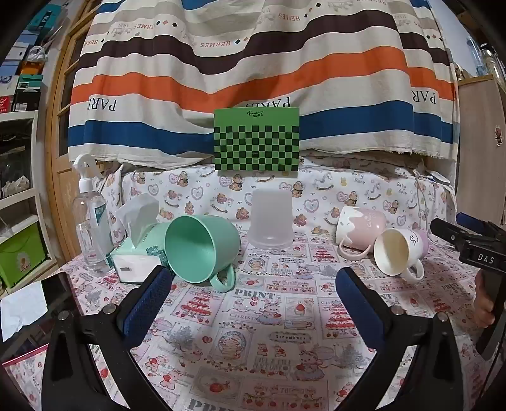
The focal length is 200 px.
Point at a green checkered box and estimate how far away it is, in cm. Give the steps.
Location: (257, 141)
Edges: (213, 141), (299, 140)
Apparent span = sqrt((299 - 213)**2 + (141 - 140)**2) = 86 px
Actual span ~ 17.4 cm
Distance from the camera = focal length * actual span / apparent span = 200 * 17.4 / 86 = 40.5 cm
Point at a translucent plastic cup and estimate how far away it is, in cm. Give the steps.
Location: (270, 220)
Edges: (270, 250), (271, 189)
Apparent span = sqrt((271 - 270)**2 + (250 - 189)**2) = 61 px
Actual span ~ 11.7 cm
Distance from the camera = focal length * actual span / apparent span = 200 * 11.7 / 61 = 38.4 cm
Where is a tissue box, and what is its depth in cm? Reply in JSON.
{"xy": [136, 256], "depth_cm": 24.0}
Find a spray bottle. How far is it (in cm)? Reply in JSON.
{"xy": [90, 221], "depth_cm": 23.4}
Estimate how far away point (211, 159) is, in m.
0.483
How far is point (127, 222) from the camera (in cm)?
23.2
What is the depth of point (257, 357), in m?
0.149
